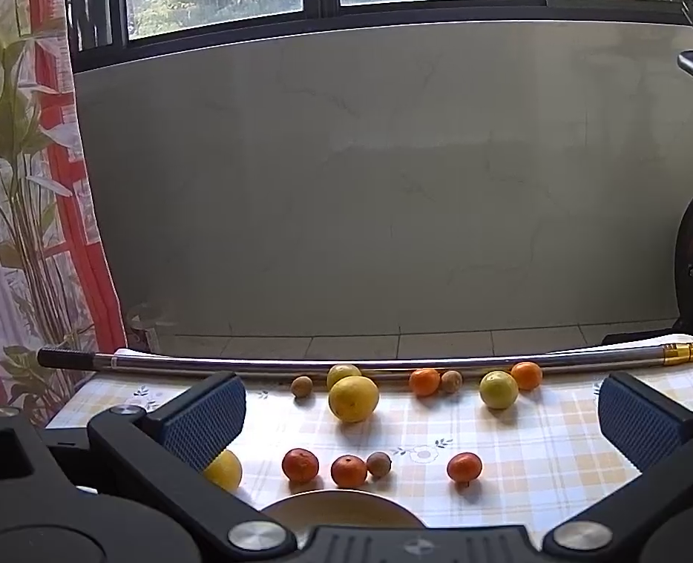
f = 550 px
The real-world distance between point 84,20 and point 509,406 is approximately 200.7 cm.
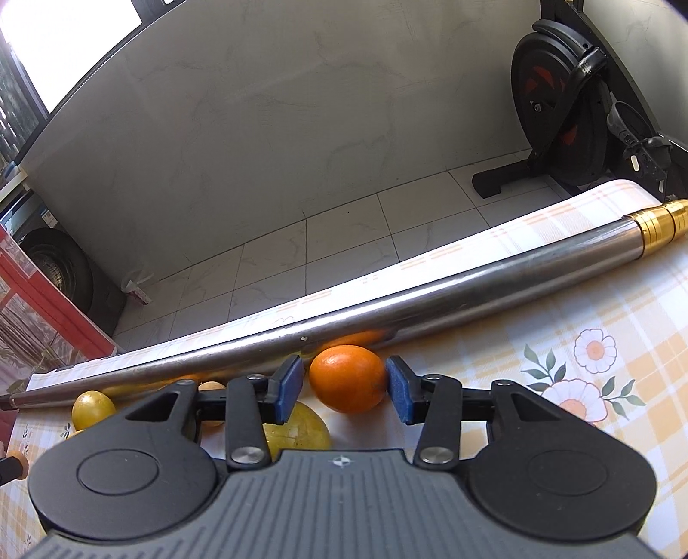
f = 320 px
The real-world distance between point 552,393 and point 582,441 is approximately 9.2 cm.
